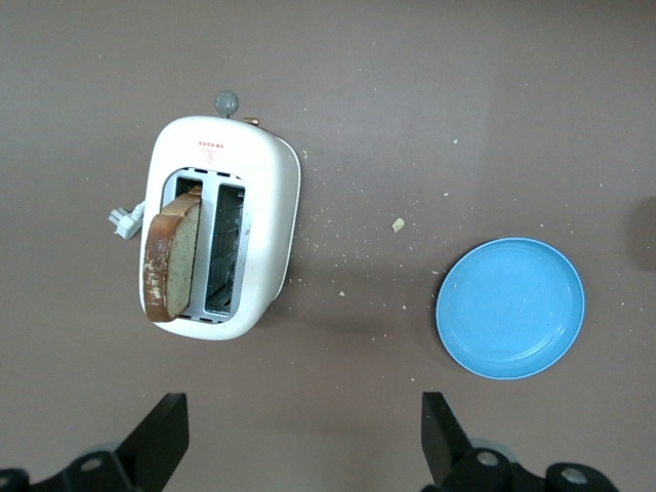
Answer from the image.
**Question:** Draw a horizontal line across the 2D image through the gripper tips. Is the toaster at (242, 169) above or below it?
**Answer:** Above.

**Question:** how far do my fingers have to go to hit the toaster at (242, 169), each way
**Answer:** 73 mm left / 119 mm up / 218 mm forward.

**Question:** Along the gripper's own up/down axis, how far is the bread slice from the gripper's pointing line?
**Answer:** 46 mm up.

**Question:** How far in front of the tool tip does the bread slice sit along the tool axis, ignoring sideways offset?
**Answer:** Roughly 157 mm.

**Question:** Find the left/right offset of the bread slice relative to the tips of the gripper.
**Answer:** 120 mm left.

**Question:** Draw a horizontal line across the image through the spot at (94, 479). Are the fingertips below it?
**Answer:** No.

